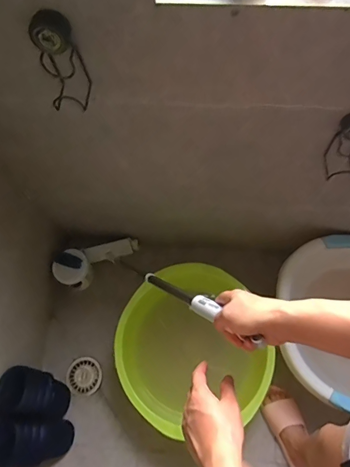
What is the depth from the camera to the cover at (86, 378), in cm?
122.0
